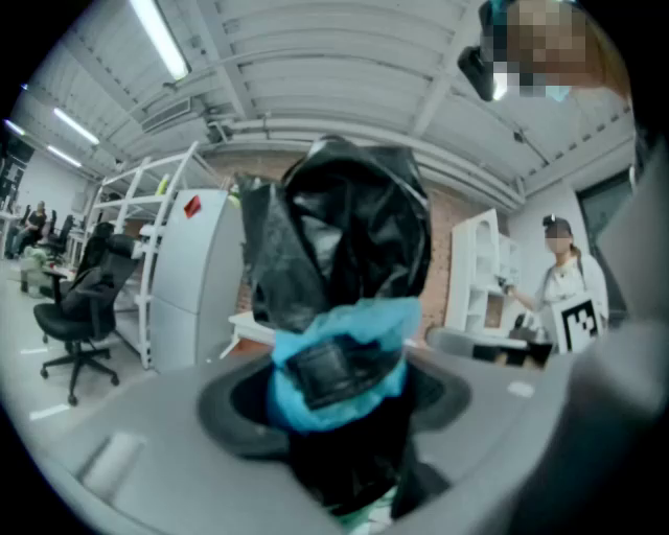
Q1. Is the spot at pixel (320, 203) less than 5 inches from the camera?
A1. yes

Q2. Could you check if the spot at pixel (432, 136) is closer to the camera than 100 inches?
A2. yes

Q3. How far does the camera sit from the spot at pixel (436, 216) in inches?
A3. ~60.2 inches

